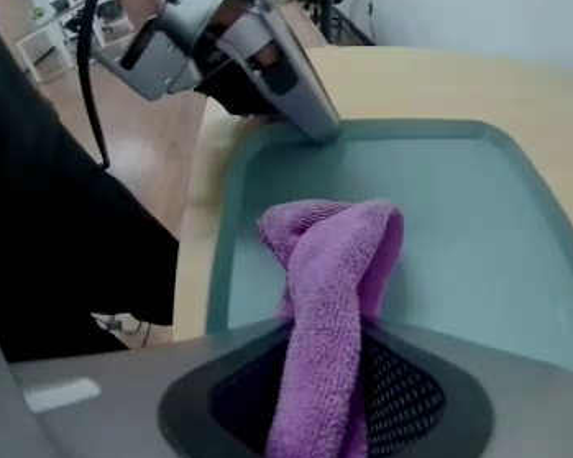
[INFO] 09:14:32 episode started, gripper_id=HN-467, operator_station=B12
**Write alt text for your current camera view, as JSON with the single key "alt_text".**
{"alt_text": "A gripper holding a purple cloth above a teal tray on a light wooden table, with another gripper nearby."}

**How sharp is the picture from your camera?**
Slightly soft and grainy

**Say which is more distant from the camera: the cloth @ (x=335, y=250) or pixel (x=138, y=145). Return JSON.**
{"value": "pixel (x=138, y=145)"}

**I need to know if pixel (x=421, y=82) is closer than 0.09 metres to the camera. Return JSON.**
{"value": false}

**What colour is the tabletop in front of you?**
Light wood, pale beige

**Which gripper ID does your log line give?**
The log line gives the gripper ID as HN-467.

